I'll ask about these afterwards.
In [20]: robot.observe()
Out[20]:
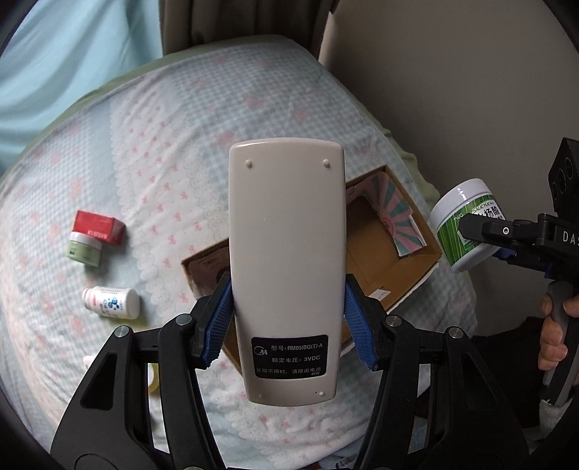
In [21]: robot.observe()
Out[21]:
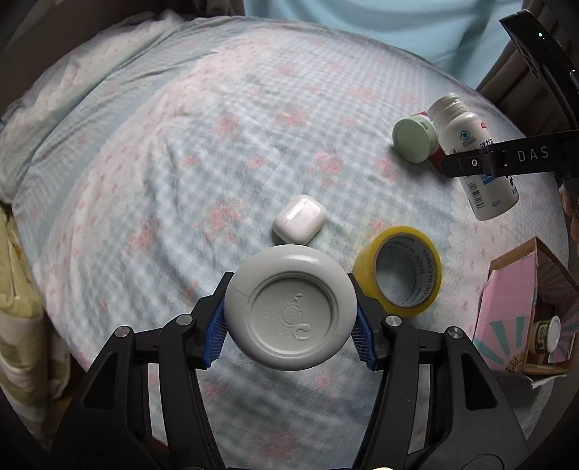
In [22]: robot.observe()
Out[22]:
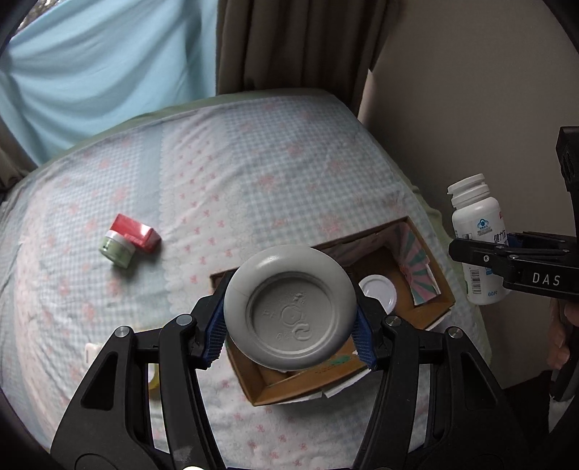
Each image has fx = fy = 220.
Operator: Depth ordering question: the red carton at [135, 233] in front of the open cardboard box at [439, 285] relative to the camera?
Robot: No
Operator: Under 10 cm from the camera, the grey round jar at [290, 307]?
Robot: Yes
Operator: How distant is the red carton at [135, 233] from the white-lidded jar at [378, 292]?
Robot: Around 42.2 cm
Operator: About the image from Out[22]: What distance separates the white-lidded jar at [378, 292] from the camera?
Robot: Around 30.5 cm
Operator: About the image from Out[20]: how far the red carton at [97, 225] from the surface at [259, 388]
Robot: Around 35.3 cm
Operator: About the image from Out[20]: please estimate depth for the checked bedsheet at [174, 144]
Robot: Around 36.8 cm
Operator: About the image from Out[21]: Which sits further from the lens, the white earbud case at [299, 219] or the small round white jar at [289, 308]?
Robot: The white earbud case
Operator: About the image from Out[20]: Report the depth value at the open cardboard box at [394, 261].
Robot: Around 35.7 cm
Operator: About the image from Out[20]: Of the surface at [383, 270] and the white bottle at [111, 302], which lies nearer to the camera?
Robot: The white bottle at [111, 302]
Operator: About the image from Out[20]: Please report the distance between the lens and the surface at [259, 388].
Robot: Around 9.9 cm
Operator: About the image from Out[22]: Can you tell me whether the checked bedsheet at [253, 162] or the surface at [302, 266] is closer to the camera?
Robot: The surface at [302, 266]
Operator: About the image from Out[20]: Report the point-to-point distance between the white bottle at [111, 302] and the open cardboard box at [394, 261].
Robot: Around 46.4 cm
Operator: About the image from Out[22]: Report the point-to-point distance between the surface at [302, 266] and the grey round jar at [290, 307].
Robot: Around 1.6 cm
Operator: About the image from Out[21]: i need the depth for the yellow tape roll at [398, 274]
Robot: Around 23.2 cm
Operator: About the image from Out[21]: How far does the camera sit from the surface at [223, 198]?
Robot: Around 26.0 cm
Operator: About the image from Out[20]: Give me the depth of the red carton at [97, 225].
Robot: Around 26.6 cm
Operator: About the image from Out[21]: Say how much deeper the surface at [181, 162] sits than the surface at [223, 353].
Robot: Around 9.0 cm
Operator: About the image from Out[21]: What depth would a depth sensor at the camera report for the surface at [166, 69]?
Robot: Around 39.9 cm
